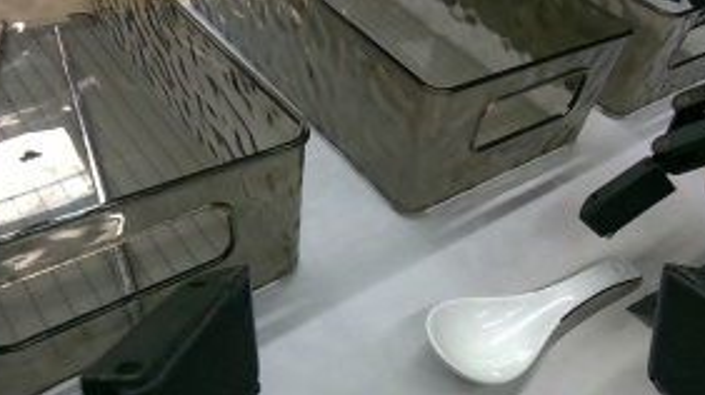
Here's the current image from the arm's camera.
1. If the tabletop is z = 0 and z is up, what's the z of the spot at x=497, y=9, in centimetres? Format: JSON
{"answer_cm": 4.4}
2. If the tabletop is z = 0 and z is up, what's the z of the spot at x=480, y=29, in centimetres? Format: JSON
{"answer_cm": 2.4}
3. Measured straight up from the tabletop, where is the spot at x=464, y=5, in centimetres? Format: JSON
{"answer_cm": 3.3}
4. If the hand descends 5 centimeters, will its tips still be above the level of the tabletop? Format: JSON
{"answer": true}
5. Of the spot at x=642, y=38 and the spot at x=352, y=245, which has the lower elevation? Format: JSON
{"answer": "spot at x=352, y=245"}
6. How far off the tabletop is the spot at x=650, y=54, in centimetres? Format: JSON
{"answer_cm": 5.0}
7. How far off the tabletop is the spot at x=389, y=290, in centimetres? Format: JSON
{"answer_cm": 0.0}
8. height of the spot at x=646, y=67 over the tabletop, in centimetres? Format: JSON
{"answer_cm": 4.2}
